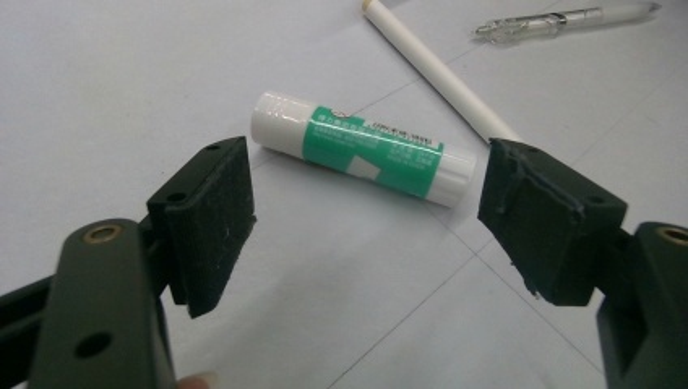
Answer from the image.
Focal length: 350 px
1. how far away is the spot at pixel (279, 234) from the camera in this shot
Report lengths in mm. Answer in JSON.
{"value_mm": 146}
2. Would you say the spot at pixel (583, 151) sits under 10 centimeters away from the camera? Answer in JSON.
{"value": false}
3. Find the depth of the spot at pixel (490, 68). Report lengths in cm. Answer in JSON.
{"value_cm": 21.4}
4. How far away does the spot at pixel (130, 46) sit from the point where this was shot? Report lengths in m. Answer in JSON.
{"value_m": 0.210}
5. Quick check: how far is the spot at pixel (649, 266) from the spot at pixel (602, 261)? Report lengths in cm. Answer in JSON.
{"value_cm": 1.3}
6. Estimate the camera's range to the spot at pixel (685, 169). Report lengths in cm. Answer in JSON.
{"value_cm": 17.7}
